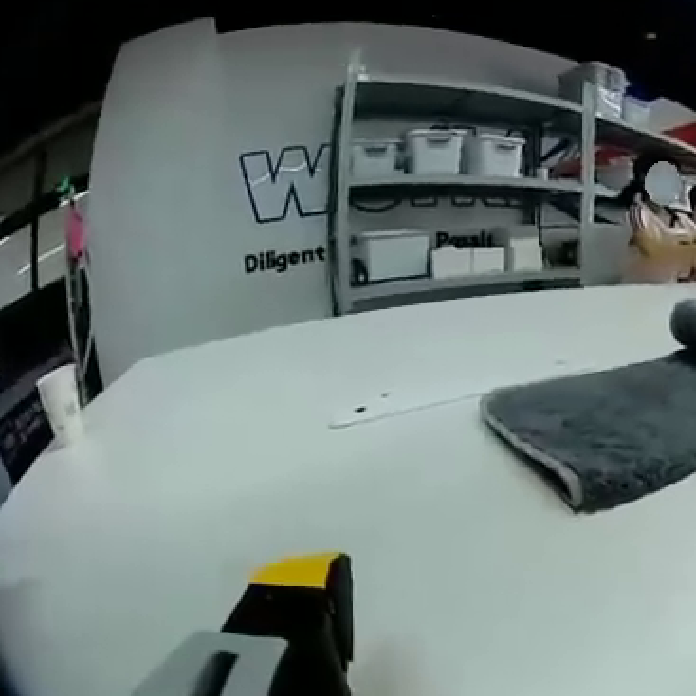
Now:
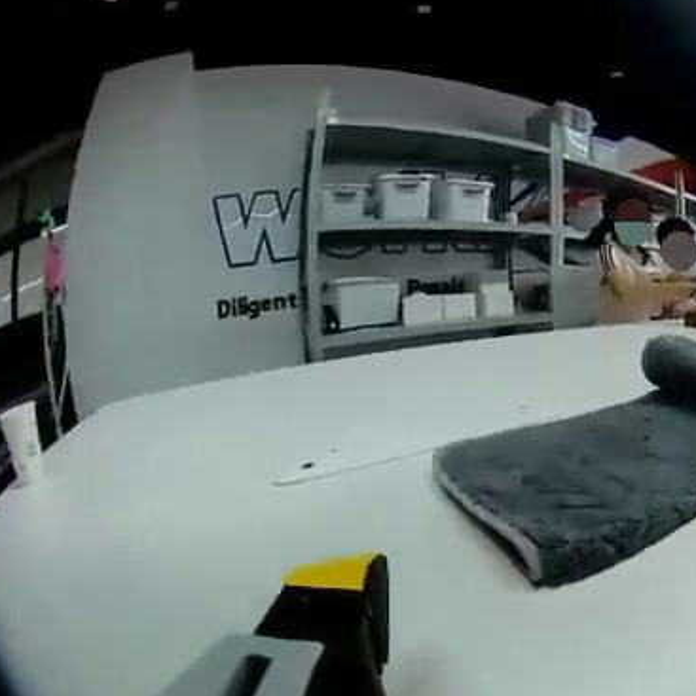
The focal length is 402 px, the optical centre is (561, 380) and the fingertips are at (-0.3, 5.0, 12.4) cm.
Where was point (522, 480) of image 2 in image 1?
[562, 423]
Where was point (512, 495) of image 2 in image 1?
[554, 435]
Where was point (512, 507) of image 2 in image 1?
[556, 444]
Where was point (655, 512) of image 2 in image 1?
[676, 456]
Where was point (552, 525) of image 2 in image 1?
[590, 460]
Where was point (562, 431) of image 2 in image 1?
[597, 382]
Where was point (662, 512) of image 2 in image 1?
[683, 456]
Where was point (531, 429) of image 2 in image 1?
[570, 379]
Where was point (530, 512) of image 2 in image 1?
[571, 449]
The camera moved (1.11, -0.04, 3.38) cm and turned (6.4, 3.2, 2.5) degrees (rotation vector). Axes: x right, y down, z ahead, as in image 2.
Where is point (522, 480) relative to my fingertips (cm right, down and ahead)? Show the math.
Match in image 1: (562, 423)
Lens distortion: small
With the camera's turn undone = (562, 423) rotated by (-6.4, -3.2, -2.5) degrees = (542, 470)
Shift in x = 542 - 522 = 20 px
Pixels from centre = 542 - 561 = -19 px
Depth = (focal length * move right - pixels from centre * move ahead) / shift = (402 * 1.11 - (-19) * 3.38) / 20 = (446.22 - (-64.22)) / 20 = 510.44 / 20 = 25.5 cm
Right of the camera ~ -2.6 cm
Down from the camera ~ 6.5 cm
From the fingertips = (right, down, depth) - fingertips = (-2.6, 6.5, 25.5) - (-0.3, 5.0, 12.4) = (-2.3, 1.5, 13.1) cm
Would closing now pinch that exact spot? no
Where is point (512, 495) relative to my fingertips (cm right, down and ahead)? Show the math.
Match in image 1: (554, 435)
Lens distortion: small
With the camera's turn undone = (554, 435) rotated by (-6.4, -3.2, -2.5) degrees = (535, 483)
Shift in x = 535 - 512 = 23 px
Pixels from centre = 535 - 561 = -26 px
Depth = (focal length * move right - pixels from centre * move ahead) / shift = (402 * 1.11 - (-26) * 3.38) / 23 = (446.22 - (-87.88)) / 23 = 534.1 / 23 = 23.2 cm
Right of the camera ~ -2.9 cm
Down from the camera ~ 6.9 cm
From the fingertips = (right, down, depth) - fingertips = (-2.9, 6.9, 23.2) - (-0.3, 5.0, 12.4) = (-2.6, 1.9, 10.8) cm
Would closing now pinch that exact spot? no
